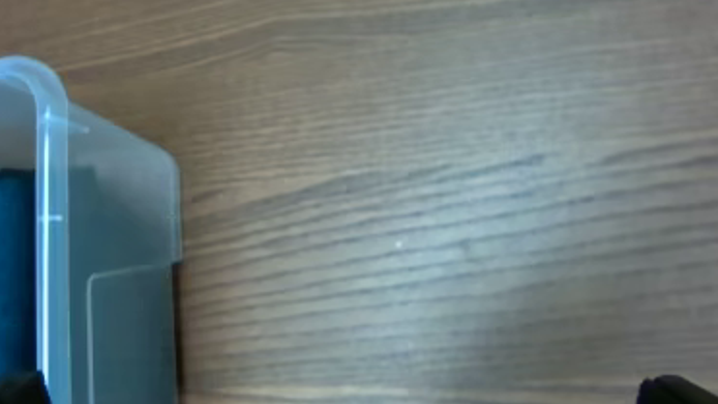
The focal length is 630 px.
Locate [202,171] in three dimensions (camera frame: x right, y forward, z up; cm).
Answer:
(-9.9, 39.2, 2.0)

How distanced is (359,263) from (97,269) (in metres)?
0.142

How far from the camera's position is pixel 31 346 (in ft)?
0.964

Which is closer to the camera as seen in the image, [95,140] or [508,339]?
[95,140]

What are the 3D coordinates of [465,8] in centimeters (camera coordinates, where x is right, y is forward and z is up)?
(6.2, 36.2, 11.3)

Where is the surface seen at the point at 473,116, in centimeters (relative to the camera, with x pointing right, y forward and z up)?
(6.4, 35.6, 4.8)

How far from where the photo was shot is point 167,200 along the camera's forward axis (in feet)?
1.246

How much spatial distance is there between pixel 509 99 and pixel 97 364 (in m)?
0.253

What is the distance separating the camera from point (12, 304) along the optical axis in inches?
11.43

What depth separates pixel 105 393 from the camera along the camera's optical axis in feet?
0.965

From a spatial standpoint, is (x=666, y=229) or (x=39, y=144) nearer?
(x=39, y=144)

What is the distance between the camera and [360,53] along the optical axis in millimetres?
375

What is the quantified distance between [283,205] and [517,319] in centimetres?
14.8

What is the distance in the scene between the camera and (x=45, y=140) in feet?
0.855

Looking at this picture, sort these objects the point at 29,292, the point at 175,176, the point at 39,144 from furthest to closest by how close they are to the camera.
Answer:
1. the point at 175,176
2. the point at 29,292
3. the point at 39,144

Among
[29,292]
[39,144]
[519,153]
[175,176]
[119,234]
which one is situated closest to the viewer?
[39,144]

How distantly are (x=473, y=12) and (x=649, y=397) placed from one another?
0.991ft

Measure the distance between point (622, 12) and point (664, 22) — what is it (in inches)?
0.87

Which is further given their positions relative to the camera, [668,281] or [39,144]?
[668,281]

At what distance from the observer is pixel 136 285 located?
0.333 metres

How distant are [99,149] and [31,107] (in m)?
0.037

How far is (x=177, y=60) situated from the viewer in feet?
1.323

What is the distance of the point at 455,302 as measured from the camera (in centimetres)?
35.0
